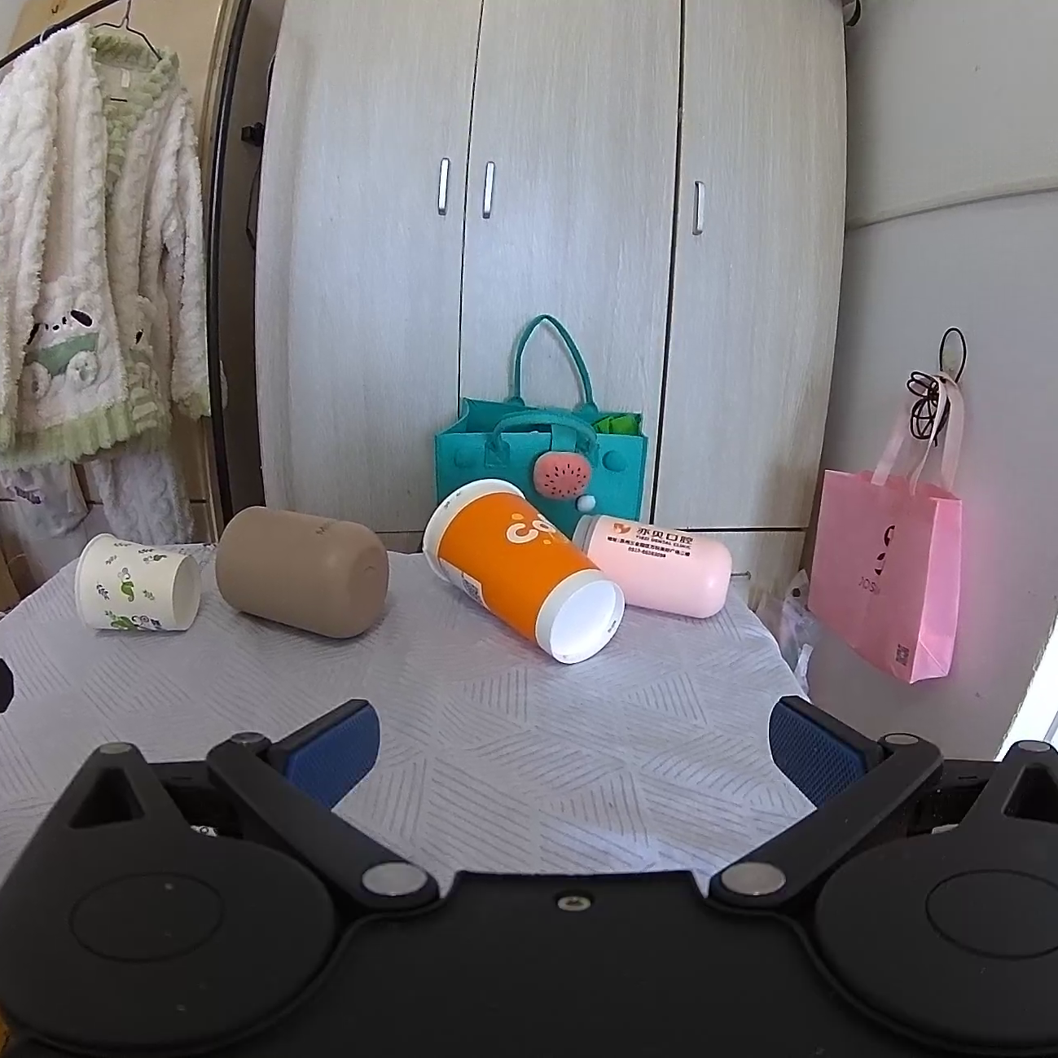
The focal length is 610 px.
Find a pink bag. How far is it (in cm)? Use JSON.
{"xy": [888, 552], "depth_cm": 81.7}
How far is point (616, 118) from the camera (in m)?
0.820
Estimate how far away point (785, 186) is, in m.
0.908
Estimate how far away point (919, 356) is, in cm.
82.8
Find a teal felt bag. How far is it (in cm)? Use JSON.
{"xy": [566, 460], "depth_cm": 81.4}
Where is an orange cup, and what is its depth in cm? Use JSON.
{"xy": [489, 541], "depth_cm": 39.9}
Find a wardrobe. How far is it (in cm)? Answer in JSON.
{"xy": [634, 169], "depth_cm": 86.5}
